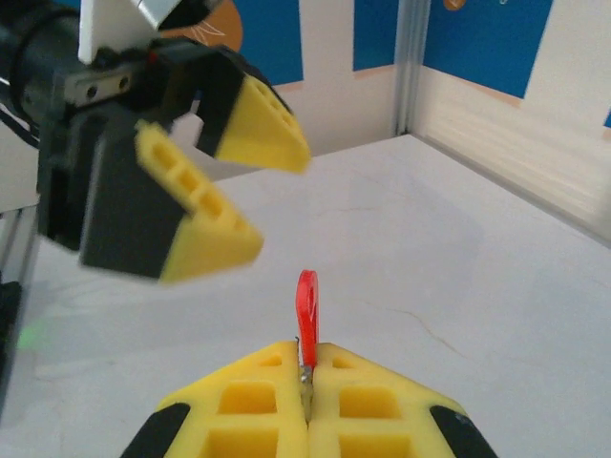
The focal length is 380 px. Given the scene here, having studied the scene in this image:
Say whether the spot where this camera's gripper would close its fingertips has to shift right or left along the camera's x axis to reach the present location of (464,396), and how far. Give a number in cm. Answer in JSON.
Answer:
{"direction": "right", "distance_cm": 14.4}

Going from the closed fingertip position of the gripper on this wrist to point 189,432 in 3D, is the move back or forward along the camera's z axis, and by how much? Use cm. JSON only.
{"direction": "back", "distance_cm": 3.7}

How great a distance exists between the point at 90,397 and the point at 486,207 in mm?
564

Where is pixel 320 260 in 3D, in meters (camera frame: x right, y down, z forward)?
(0.022, 0.042, 0.493)

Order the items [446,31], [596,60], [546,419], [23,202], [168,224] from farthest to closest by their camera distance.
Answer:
[446,31] → [23,202] → [596,60] → [546,419] → [168,224]

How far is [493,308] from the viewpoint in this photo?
41.5 centimetres

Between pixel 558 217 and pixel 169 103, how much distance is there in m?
0.575

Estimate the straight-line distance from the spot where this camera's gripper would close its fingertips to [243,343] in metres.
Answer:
0.319

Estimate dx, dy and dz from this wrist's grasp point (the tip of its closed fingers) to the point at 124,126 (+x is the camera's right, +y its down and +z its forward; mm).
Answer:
(-62, -68, 32)

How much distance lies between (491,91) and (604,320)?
403 mm

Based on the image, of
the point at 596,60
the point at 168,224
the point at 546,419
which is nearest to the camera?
the point at 168,224

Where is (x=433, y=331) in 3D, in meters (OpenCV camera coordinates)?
(0.138, 0.109, 0.396)

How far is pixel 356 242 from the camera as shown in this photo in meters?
0.519

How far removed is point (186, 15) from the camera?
0.156 meters

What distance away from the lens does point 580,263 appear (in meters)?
0.464

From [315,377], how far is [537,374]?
36.9 centimetres

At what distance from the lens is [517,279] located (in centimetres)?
44.9

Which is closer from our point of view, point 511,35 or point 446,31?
point 511,35

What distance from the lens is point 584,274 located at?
44.9 centimetres

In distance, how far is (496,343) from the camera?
379mm

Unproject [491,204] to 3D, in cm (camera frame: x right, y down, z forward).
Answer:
(29.0, -3.8, 57.8)

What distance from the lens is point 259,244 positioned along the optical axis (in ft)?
0.488

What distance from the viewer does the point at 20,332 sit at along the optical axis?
0.421 meters

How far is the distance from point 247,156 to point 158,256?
0.122m

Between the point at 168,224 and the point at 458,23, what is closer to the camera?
the point at 168,224

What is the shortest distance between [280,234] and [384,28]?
47.6cm

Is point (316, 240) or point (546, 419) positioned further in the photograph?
point (316, 240)
